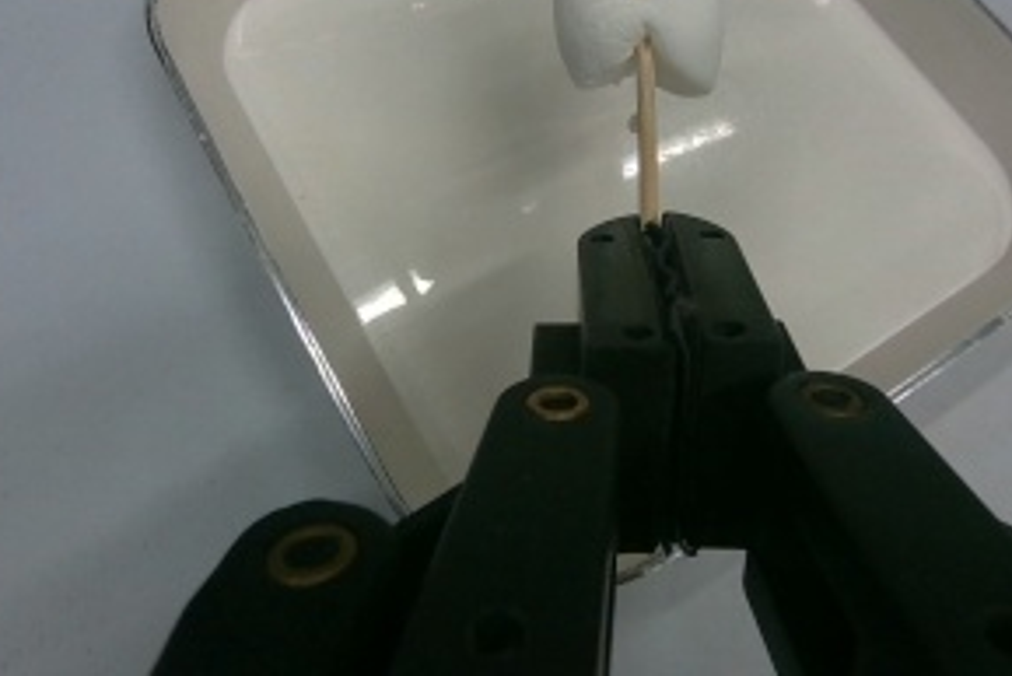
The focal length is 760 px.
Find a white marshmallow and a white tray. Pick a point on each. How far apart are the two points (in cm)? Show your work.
White marshmallow: at (607, 15), depth ≈ 9.3 cm
White tray: at (884, 148), depth ≈ 16.5 cm
Offset in the image plane ≈ 6.3 cm
Depth offset = 16.5 - 9.3 = 7.2 cm
Distance = √(offset in the image plane² + depth offset²) = √(6.3² + 7.2²) = 9.6 cm
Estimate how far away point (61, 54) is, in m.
0.158
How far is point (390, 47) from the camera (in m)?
0.164
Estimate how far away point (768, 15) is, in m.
0.177
